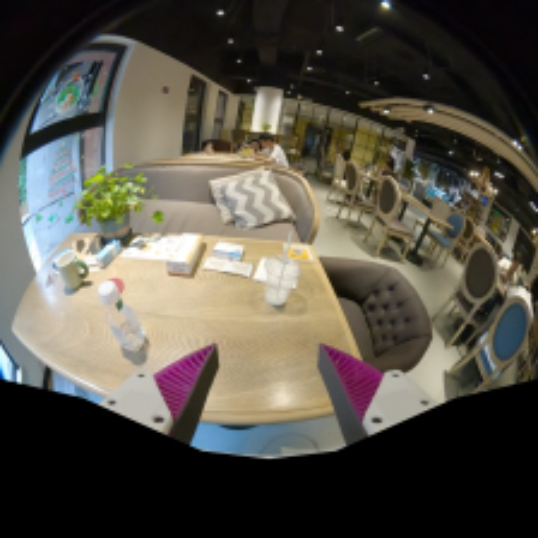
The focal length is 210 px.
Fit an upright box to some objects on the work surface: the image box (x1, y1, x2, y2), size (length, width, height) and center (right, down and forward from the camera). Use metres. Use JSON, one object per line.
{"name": "clear plastic bottle", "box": [98, 281, 147, 351], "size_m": [0.064, 0.044, 0.162], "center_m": [-0.277, 0.106, 0.319]}

